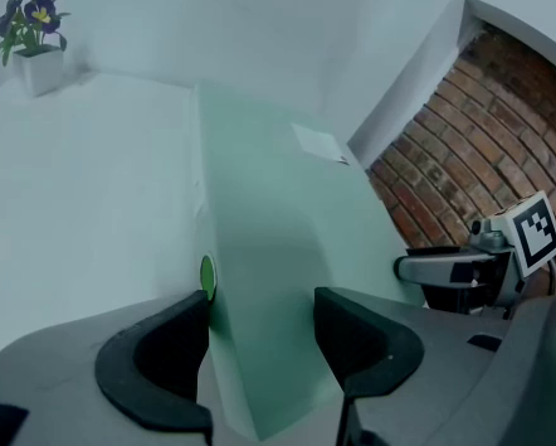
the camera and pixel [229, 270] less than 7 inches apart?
Yes

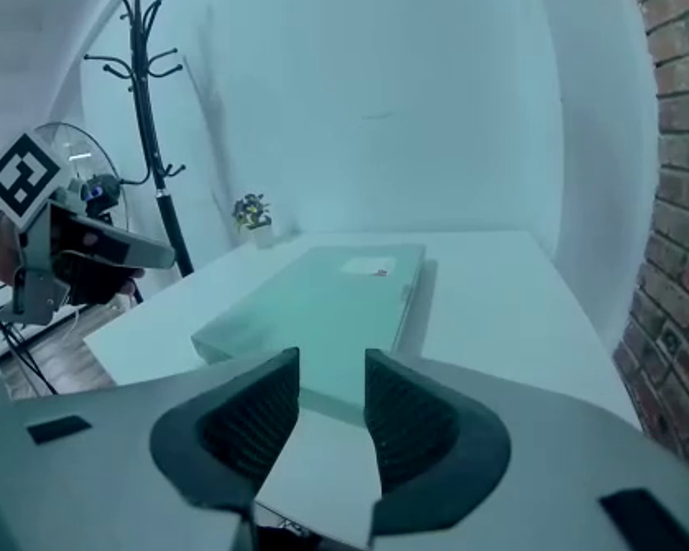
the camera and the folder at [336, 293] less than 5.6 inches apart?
No

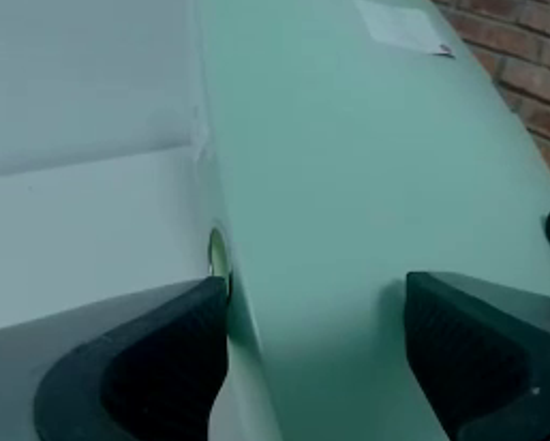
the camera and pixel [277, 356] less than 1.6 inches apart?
No

